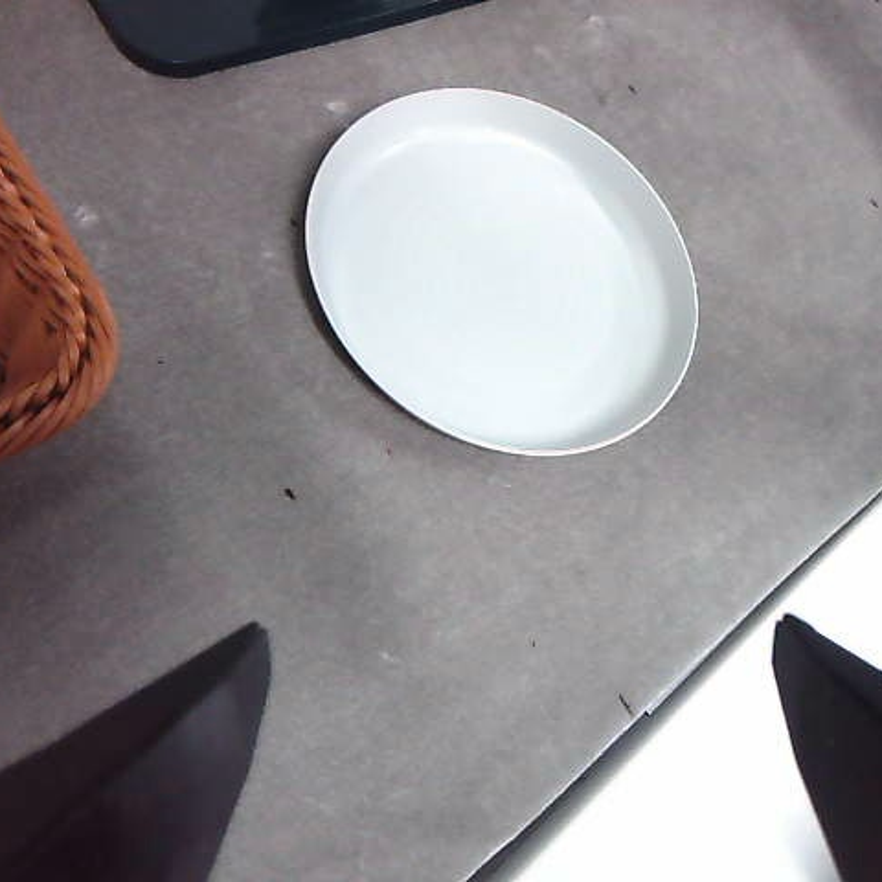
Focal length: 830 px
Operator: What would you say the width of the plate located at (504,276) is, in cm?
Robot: ~19 cm
